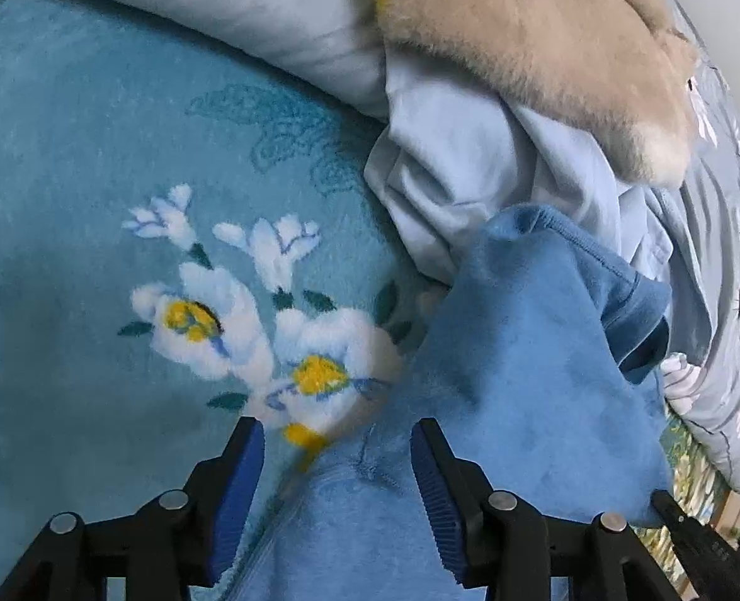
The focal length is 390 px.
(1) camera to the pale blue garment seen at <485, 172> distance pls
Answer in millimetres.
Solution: 218 mm
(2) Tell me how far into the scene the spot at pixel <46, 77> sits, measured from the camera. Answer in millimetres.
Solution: 144 mm
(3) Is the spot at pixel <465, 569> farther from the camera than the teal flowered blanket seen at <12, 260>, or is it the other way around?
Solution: The teal flowered blanket seen at <12, 260>
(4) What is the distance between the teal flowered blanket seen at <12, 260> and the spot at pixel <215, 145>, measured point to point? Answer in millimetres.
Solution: 133 mm
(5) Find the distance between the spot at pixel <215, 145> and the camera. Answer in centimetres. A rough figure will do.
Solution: 19 cm
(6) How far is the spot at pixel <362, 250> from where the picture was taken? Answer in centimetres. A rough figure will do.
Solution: 23 cm
